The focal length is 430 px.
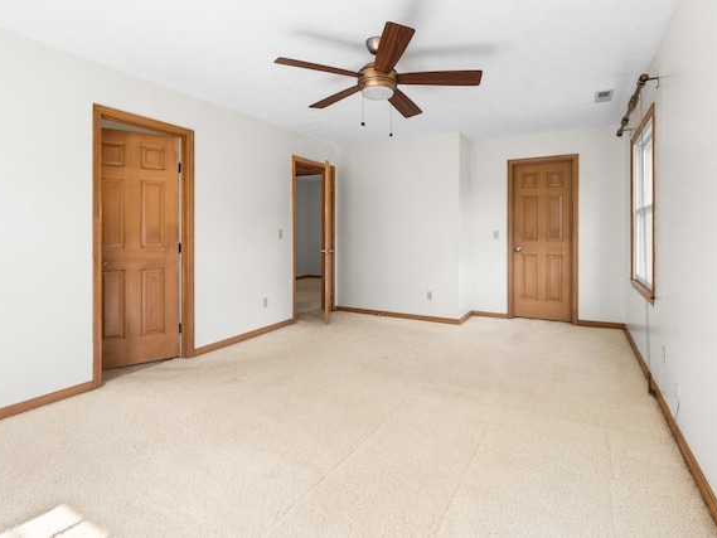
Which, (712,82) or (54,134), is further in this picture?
(54,134)

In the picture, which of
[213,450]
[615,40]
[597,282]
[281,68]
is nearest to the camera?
[213,450]

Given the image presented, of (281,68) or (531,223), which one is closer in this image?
(281,68)

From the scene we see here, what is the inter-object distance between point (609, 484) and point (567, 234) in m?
3.95

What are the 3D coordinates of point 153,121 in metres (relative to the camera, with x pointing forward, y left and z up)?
(3.59, 1.68, 1.21)

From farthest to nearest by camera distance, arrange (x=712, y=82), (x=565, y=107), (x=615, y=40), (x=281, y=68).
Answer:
(x=565, y=107) > (x=281, y=68) > (x=615, y=40) > (x=712, y=82)

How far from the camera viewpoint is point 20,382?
2.80 metres

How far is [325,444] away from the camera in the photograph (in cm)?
232

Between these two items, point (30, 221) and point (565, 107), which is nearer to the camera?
point (30, 221)

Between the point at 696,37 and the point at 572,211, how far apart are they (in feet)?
11.2

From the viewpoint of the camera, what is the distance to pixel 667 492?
6.01 ft

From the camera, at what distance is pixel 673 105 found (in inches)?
95.3

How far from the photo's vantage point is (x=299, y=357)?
3966 millimetres

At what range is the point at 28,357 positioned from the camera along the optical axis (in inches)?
112

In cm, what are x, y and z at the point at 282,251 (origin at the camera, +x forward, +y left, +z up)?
(508, 88, 21)

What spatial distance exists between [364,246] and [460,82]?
3.44 meters

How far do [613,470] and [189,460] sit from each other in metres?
2.04

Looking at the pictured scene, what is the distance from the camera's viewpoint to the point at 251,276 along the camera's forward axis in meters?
4.64

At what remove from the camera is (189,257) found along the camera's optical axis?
3.95m

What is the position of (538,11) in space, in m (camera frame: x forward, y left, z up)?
(2.44, -1.03, 1.46)

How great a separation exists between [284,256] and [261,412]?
260 centimetres

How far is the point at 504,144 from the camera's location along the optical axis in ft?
18.0

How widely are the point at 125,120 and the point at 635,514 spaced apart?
3983 millimetres
